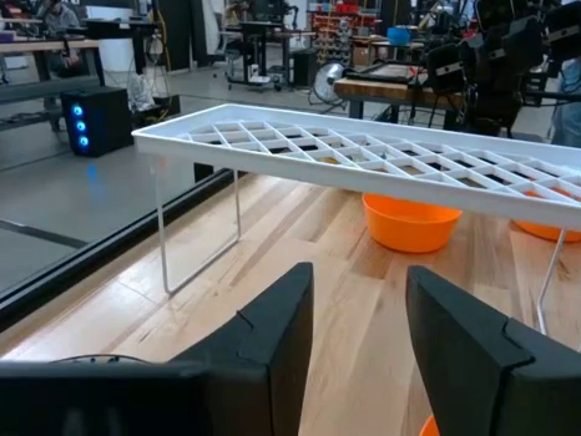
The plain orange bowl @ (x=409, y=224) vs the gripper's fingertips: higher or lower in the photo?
higher

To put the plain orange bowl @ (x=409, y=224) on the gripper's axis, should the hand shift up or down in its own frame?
down

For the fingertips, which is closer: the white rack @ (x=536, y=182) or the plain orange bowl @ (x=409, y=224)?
the white rack

